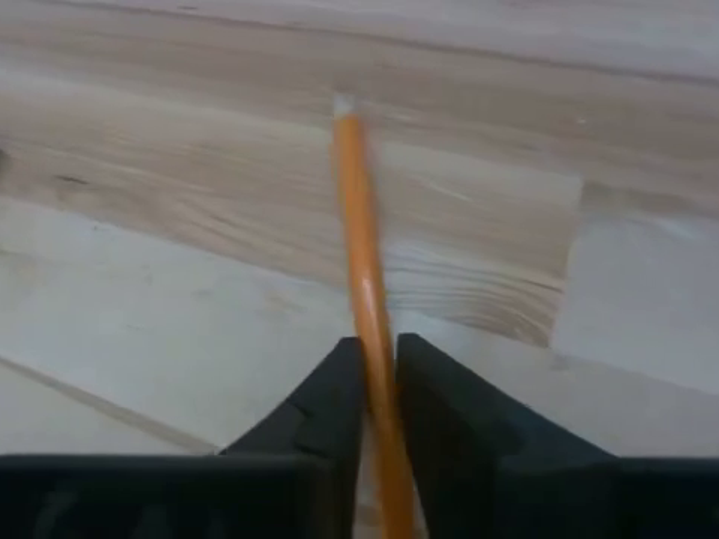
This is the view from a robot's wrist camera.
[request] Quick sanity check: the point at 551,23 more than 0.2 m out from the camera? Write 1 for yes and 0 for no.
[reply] 0
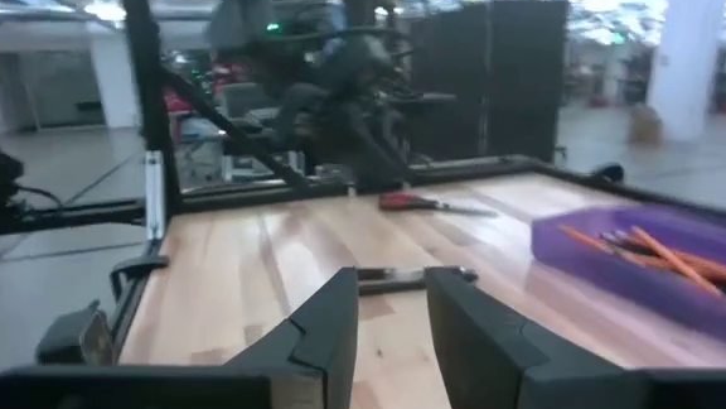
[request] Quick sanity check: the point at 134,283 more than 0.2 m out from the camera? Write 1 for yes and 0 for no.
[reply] 1
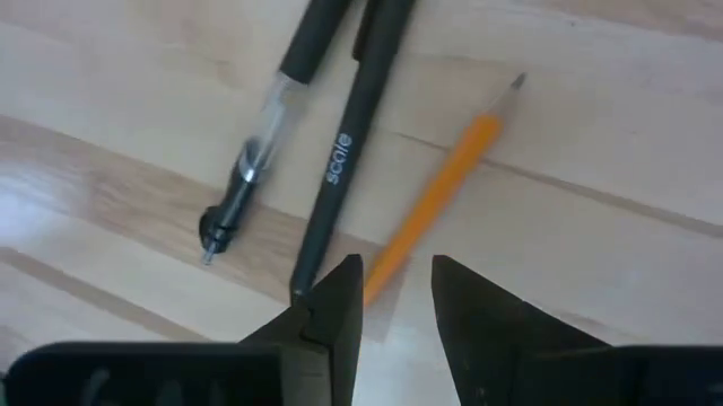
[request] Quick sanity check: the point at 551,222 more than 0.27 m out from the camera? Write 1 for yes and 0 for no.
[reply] 0
